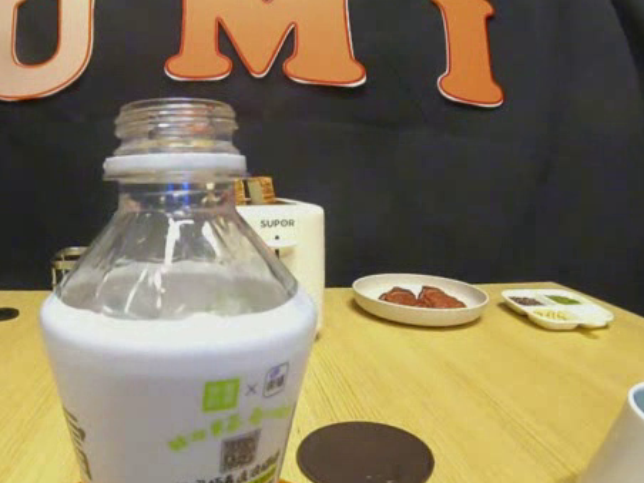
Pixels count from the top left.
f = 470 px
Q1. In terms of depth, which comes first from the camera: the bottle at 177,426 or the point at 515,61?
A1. the bottle at 177,426

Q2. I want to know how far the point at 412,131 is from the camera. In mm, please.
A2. around 819 millimetres

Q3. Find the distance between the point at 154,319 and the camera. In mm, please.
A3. around 74 millimetres

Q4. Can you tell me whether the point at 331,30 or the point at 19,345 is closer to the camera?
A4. the point at 19,345

